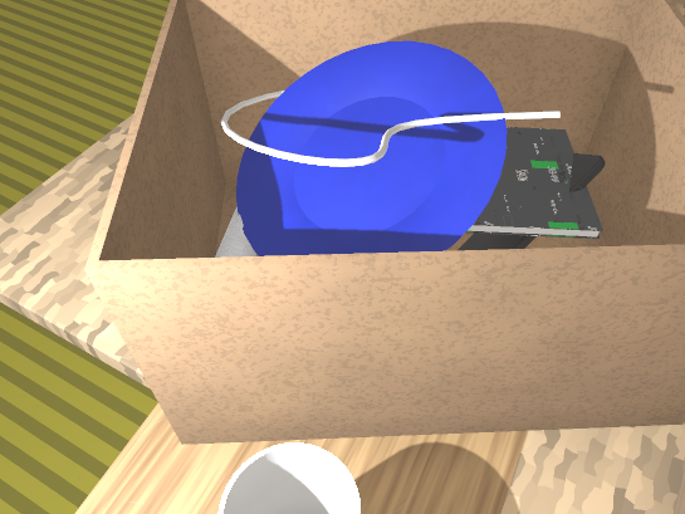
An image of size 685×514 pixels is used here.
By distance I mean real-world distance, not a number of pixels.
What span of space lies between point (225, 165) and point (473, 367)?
0.367 meters

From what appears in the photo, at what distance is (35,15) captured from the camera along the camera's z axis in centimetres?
231.1

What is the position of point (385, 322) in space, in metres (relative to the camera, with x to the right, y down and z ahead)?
(0.025, 0.038, 0.352)

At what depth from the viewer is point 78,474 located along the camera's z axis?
1196 millimetres

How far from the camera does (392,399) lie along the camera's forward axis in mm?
428

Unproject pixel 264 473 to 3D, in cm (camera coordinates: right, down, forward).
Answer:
(-4.8, 13.3, 37.4)

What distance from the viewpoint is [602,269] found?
318 mm

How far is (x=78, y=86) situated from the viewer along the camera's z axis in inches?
79.55

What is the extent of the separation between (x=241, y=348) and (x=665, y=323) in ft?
0.849

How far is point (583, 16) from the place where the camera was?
0.521m

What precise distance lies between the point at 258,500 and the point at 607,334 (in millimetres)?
243

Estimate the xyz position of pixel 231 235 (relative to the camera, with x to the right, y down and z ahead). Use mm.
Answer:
(-80, -15, 440)

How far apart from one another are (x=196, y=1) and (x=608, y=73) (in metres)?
0.380

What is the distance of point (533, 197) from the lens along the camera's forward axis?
496mm

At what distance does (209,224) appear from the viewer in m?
0.573

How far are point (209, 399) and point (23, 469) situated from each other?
1.000 m

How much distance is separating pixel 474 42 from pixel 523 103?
0.295 feet

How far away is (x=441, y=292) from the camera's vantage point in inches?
13.02
